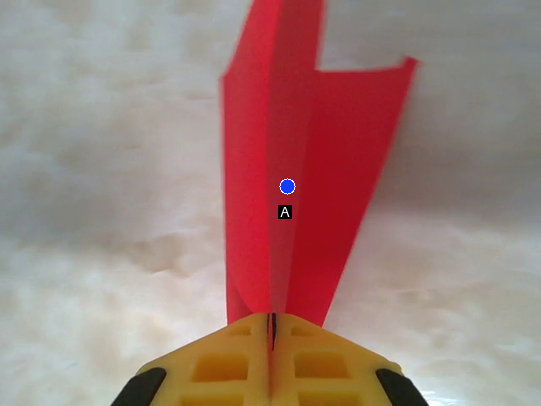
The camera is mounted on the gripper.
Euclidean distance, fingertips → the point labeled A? roughly 4.1in
